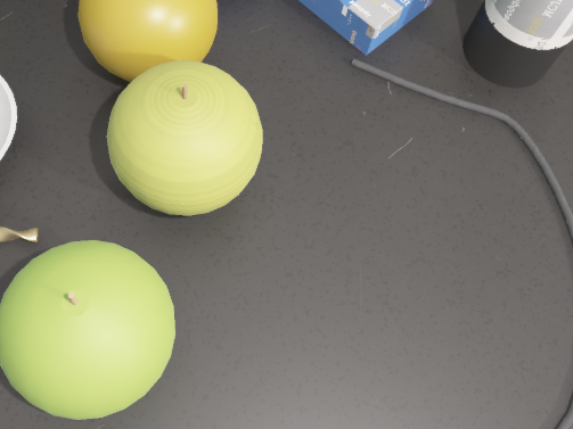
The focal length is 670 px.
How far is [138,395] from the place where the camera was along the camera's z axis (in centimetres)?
29.9

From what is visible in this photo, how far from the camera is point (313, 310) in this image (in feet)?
1.212

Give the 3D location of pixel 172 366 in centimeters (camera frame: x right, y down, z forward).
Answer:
(-6.0, 8.0, 34.6)

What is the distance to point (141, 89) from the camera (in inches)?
13.05

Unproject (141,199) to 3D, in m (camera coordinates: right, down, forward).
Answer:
(-0.076, -0.008, 0.347)

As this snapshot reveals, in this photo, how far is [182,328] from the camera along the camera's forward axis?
35.6 centimetres

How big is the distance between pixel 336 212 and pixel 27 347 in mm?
193

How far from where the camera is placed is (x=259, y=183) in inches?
15.69

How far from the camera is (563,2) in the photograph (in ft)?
1.252

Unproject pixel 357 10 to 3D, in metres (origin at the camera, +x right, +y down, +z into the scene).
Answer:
(0.045, -0.132, 0.430)

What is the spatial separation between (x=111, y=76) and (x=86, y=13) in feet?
0.187

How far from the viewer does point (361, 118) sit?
1.404ft

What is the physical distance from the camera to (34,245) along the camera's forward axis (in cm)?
36.4

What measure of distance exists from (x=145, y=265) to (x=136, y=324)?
1.31 inches

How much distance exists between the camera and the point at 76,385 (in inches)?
10.84
